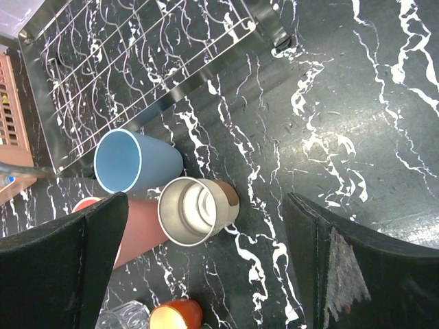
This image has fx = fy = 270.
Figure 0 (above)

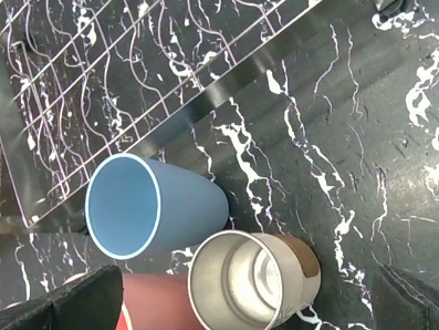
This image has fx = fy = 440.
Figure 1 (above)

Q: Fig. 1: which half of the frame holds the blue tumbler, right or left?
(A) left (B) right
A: (A)
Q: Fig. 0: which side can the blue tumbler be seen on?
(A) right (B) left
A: (B)
